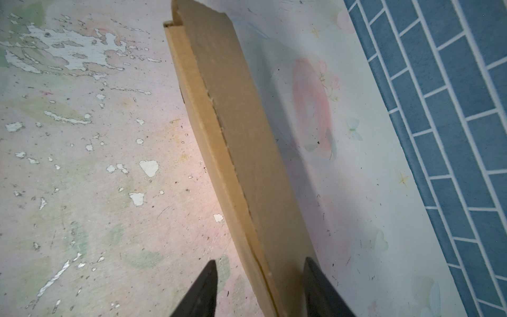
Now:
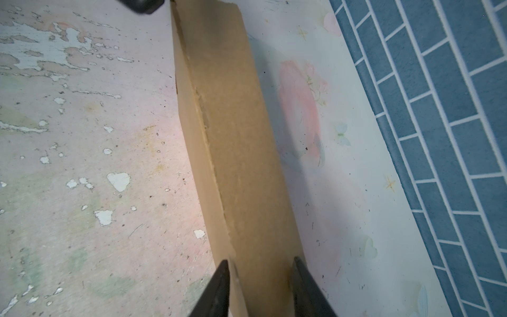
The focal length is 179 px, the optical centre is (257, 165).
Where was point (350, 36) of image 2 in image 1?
[364, 32]
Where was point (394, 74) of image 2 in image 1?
[408, 69]
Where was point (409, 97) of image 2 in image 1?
[423, 93]
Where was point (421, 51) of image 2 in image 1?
[437, 45]
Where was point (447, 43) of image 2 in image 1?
[464, 36]
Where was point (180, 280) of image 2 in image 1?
[201, 258]
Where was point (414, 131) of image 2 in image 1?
[429, 127]
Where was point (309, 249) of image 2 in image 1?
[320, 238]
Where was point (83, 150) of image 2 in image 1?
[119, 140]
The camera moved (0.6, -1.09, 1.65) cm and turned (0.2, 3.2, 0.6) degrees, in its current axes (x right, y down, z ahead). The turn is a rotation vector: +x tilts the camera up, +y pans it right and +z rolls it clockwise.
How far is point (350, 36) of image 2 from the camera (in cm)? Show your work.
In image 1: (364, 32)
Lens distortion: small, but non-square pixels can throw off triangulation
Depth ≈ 41.5 cm
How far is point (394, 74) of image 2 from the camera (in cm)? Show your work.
In image 1: (408, 69)
Lens distortion: small, but non-square pixels can throw off triangulation
Depth ≈ 36.4 cm
